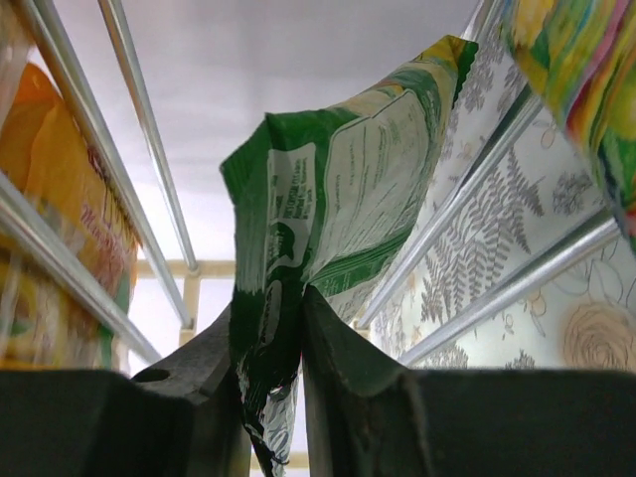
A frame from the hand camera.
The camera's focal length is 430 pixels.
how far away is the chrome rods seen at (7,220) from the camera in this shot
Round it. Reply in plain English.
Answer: The chrome rods seen at (7,220) sits about 10 cm away.
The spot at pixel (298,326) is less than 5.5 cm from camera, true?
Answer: no
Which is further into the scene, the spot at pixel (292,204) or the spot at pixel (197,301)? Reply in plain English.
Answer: I think the spot at pixel (197,301).
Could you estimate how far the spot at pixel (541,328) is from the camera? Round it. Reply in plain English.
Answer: 19 cm or so.
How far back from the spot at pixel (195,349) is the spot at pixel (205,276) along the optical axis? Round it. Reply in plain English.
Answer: Depth difference is 33 cm.
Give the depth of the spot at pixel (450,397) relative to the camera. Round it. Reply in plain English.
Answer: About 3 cm.
